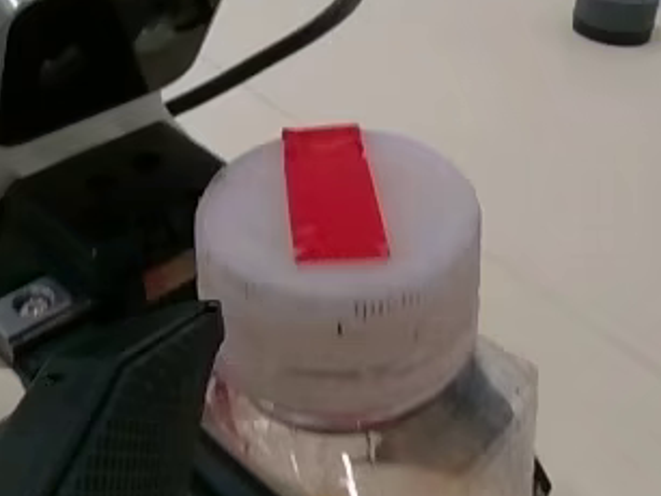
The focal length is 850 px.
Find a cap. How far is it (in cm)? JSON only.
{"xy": [345, 343], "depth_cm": 11.9}
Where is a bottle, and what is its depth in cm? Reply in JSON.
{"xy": [360, 393], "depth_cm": 12.5}
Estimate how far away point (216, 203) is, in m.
0.135
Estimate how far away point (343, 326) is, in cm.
11.8
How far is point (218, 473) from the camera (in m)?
0.132
